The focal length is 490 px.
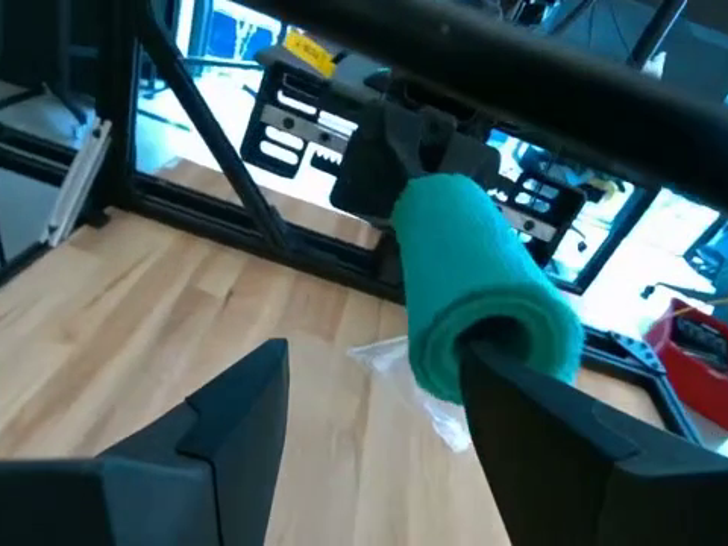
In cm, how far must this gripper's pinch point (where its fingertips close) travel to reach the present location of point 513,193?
19.5

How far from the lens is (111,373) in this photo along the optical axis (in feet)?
1.300

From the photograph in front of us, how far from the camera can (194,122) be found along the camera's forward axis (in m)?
0.533

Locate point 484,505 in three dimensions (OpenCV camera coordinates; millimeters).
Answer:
(102, 198, 421)

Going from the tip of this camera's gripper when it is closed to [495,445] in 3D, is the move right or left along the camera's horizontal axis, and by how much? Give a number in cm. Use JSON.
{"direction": "right", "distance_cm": 2.0}

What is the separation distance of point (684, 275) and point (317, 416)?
3.032 m

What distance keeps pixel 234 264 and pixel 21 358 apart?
24.5 centimetres

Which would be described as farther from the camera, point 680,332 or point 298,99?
point 680,332

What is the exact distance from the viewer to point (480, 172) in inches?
10.03

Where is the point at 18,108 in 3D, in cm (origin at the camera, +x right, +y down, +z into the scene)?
(-165.6, -79.0, 222.7)

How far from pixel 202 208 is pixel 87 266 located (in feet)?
0.564

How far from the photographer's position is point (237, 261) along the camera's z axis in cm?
58.1

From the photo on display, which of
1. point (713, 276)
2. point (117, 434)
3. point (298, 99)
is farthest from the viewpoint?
point (713, 276)

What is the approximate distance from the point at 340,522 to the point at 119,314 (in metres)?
0.275

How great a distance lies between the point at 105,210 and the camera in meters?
0.576

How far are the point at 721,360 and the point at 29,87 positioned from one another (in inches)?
140.95

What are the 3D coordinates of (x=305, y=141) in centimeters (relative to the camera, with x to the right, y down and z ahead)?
(-3.1, -6.9, 25.7)

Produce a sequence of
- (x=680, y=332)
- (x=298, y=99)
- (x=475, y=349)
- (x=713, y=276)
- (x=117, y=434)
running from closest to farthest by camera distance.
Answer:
(x=475, y=349) < (x=298, y=99) < (x=117, y=434) < (x=680, y=332) < (x=713, y=276)

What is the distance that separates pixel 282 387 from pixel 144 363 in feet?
1.228

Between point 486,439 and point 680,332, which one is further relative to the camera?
point 680,332

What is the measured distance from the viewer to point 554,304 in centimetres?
10.1

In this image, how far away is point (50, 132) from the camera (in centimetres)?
214.6

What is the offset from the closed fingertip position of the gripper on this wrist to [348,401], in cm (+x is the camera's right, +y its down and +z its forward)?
(-1.9, 10.2, 35.4)

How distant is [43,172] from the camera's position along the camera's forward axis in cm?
57.9

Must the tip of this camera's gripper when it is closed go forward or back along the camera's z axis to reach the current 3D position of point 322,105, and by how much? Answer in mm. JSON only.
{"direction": "forward", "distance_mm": 138}

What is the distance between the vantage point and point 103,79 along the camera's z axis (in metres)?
0.508

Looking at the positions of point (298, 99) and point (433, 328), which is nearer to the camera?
point (433, 328)
